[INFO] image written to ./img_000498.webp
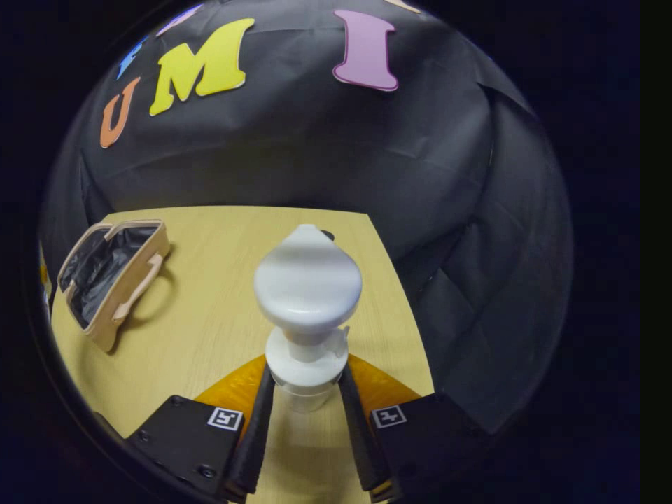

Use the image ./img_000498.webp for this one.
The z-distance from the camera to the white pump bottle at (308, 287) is 7 cm.
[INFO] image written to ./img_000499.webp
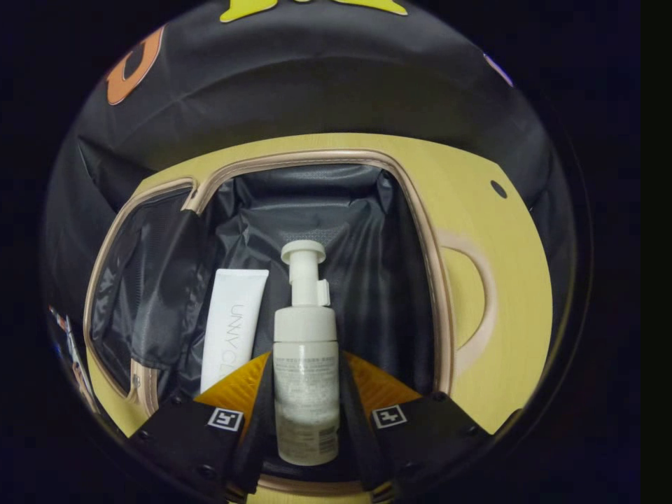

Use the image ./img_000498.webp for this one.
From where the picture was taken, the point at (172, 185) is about 52 cm away.
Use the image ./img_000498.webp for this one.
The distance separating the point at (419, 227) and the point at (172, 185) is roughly 82 cm.
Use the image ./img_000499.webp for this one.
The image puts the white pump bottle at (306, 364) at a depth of 10 cm.
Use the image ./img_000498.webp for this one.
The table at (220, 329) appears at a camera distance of 28 cm.
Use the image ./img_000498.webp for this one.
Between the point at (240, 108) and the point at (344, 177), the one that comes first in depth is the point at (240, 108).
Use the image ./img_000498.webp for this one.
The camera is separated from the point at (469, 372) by 62 cm.
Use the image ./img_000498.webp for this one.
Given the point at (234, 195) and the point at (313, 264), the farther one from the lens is the point at (234, 195).
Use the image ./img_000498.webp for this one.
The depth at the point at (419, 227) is 70 cm.
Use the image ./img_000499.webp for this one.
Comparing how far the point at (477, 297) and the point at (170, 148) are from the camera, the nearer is the point at (477, 297).
